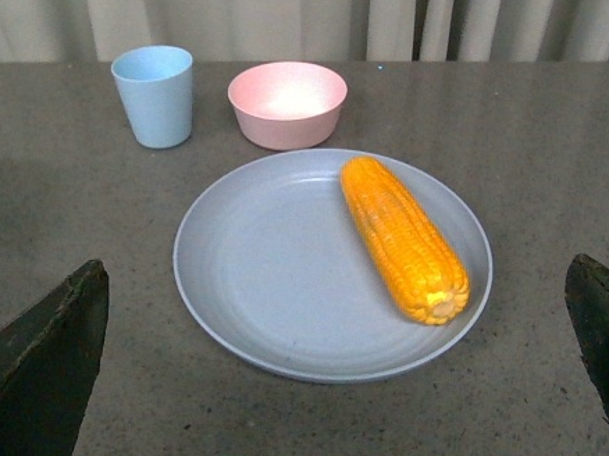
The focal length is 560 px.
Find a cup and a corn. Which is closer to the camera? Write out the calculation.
Cup: pixel (153, 96), depth ≈ 50.5 cm
Corn: pixel (403, 238), depth ≈ 37.2 cm
Compare the depths: 37.2 < 50.5
Closer to the camera: corn
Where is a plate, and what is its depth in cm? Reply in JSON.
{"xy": [263, 269], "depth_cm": 40.7}
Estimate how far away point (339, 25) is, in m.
0.72
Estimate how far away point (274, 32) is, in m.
0.69
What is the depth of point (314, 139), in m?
0.54
